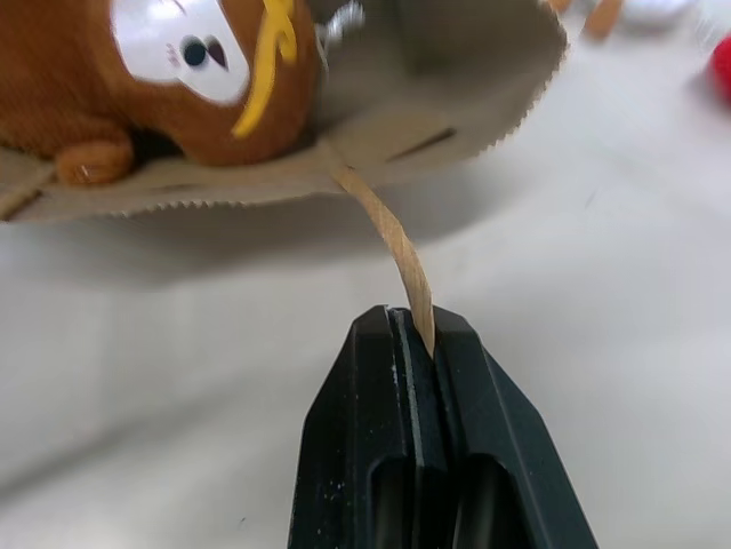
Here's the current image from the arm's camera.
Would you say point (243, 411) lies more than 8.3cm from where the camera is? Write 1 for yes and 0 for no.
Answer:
1
